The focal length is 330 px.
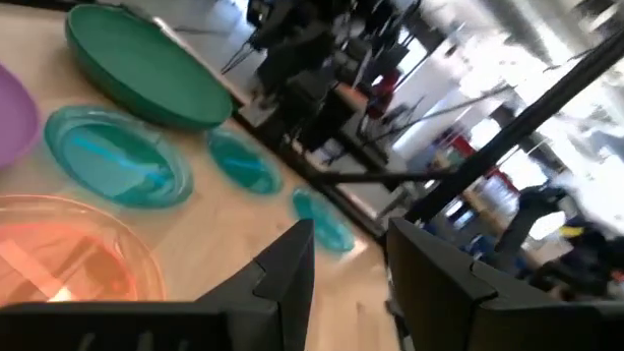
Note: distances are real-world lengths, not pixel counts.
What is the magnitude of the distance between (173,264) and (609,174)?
14.793 feet

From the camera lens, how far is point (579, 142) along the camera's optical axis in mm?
3523

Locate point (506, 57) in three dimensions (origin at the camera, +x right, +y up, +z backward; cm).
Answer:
(227.0, 137.6, -377.8)

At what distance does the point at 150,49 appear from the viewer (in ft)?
1.95

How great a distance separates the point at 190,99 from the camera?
1.962ft

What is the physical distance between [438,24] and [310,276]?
461.8cm

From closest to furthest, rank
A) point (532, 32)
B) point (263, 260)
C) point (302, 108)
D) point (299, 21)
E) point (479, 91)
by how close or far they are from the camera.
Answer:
point (263, 260) → point (299, 21) → point (302, 108) → point (532, 32) → point (479, 91)

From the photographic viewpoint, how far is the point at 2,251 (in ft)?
0.74

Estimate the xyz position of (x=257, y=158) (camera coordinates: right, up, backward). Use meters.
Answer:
(-0.104, 0.033, -0.636)

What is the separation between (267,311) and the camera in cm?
5.2

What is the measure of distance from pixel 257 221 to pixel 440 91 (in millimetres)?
4267

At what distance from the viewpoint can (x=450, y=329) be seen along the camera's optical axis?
6.4 cm

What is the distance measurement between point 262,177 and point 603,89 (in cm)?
395.5

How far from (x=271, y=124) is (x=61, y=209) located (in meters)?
0.47

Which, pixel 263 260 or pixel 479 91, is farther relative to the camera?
pixel 479 91

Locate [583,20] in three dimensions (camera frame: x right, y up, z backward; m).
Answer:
(2.443, 1.389, -2.897)

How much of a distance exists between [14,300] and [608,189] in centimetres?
459.3

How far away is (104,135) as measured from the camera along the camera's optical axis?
37.4cm

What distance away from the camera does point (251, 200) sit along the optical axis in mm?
493

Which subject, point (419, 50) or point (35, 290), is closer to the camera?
point (35, 290)

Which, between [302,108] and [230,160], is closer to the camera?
[230,160]

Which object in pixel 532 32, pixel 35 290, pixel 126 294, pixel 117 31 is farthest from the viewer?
pixel 532 32

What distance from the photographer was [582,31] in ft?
9.57
